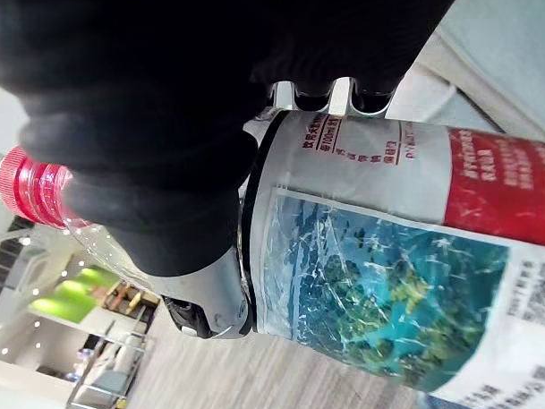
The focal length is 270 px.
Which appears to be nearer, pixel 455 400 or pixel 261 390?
pixel 455 400

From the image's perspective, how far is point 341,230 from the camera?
0.081 metres

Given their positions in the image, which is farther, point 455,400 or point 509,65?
point 509,65

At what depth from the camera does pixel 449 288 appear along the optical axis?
0.243 ft

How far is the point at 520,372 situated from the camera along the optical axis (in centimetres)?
7.2

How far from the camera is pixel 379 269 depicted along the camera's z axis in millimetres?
79

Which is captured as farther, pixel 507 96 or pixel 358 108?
pixel 507 96

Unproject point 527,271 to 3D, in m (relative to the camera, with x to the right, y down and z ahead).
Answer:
(0.066, 0.017, 0.071)

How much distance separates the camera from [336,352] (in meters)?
0.092

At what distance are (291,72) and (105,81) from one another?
44 mm

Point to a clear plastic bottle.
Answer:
(104,247)

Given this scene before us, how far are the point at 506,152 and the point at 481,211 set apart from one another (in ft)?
0.078

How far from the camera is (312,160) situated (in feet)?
0.270

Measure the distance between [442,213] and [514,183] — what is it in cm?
2.2

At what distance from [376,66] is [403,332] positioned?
7.5cm

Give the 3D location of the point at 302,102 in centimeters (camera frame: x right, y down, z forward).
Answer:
(1.4, -4.9, 13.4)

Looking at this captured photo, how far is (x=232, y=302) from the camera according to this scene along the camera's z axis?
0.081 meters

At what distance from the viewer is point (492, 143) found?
0.087 m
